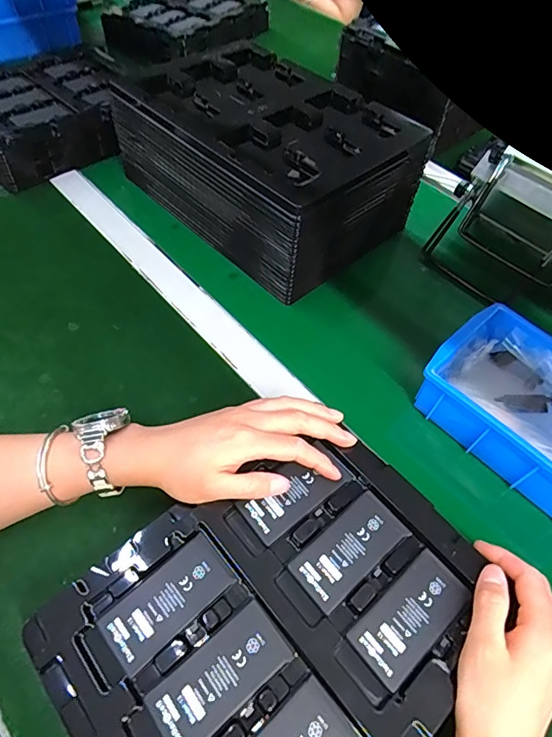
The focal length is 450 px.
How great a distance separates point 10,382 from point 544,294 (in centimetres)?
66.6

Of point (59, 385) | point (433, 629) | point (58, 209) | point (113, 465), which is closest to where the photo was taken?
point (433, 629)

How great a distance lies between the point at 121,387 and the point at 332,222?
0.920 ft

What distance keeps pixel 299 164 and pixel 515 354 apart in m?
0.299

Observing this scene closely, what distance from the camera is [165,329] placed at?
506mm

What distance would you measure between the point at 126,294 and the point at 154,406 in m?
0.160

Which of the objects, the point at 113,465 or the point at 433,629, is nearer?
the point at 433,629

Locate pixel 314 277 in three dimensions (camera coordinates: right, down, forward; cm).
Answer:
(4.5, -10.8, 53.9)

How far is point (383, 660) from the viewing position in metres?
0.300

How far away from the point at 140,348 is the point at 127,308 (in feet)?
0.199

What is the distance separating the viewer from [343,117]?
554 millimetres

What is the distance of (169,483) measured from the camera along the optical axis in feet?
1.143

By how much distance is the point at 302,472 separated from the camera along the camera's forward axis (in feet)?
1.217

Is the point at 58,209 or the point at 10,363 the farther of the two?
the point at 58,209

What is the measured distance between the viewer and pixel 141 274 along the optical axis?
1.785ft

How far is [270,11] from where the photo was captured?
96.2 centimetres

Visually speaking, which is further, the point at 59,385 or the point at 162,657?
the point at 59,385

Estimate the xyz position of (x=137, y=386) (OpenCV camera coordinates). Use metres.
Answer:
(-0.140, 0.018, 0.457)

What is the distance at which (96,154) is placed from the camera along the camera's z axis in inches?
26.06

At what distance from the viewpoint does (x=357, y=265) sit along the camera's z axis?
1.953ft

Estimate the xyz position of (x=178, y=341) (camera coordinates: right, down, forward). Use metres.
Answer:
(-0.107, -0.029, 0.497)

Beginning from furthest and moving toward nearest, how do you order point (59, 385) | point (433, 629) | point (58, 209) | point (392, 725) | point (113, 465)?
point (58, 209) > point (59, 385) > point (113, 465) > point (433, 629) > point (392, 725)

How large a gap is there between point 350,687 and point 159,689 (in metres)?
0.121
